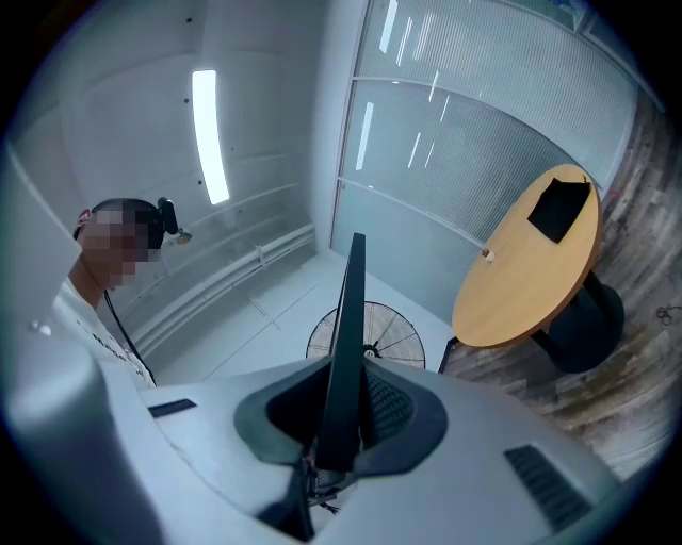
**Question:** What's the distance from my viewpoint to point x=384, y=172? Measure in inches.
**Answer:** The z-distance from the camera to point x=384, y=172 is 45.7 inches.

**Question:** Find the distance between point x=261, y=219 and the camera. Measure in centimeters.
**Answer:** Along the camera's viewing axis, point x=261, y=219 is 236.0 centimeters out.

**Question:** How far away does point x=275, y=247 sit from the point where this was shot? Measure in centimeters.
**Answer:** From where the picture was taken, point x=275, y=247 is about 223.5 centimeters away.

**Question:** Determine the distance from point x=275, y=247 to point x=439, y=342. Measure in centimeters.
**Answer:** The distance of point x=275, y=247 from point x=439, y=342 is about 258.8 centimeters.

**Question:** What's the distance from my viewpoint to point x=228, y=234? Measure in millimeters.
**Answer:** Point x=228, y=234 lies at roughly 2061 millimeters from the camera.

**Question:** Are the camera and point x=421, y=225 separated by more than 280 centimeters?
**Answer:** Nope

